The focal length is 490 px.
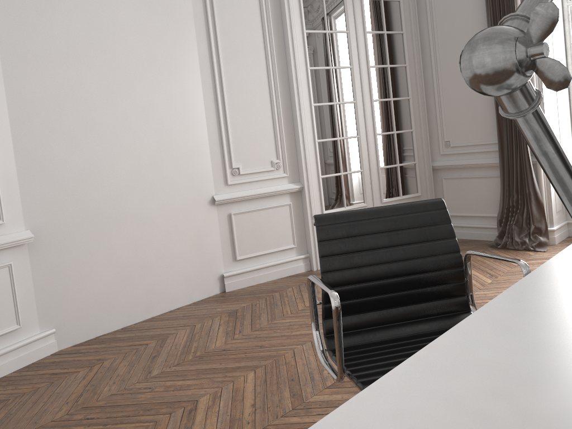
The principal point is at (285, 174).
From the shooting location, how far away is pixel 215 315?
11.7 feet

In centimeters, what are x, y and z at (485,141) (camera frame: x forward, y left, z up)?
(485, -196, 32)

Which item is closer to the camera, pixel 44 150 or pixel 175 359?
pixel 175 359

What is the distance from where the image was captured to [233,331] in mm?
3219

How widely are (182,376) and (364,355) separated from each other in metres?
1.51

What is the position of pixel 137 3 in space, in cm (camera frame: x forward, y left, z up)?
(370, 111, 128)

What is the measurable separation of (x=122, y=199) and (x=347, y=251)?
7.78ft

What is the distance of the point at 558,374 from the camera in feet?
2.64

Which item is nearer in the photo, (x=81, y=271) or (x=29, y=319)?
(x=29, y=319)

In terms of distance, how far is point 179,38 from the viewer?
394 centimetres

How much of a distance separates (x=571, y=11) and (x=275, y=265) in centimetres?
383

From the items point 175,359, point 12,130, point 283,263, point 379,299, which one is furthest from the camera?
point 283,263

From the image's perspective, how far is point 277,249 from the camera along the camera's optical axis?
14.4ft

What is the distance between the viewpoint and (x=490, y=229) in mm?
4894

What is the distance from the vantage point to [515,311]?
1087 mm

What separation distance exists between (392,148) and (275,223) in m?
1.49

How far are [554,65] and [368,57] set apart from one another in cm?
476

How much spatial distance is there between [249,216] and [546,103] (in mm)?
2851

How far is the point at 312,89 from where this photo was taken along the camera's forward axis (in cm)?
452

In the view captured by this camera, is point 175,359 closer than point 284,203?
Yes

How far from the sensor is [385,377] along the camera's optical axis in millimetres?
855

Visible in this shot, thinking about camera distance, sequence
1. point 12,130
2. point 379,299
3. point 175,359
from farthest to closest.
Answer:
point 12,130, point 175,359, point 379,299

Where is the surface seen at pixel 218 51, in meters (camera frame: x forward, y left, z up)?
(4.14, 0.57, 1.03)
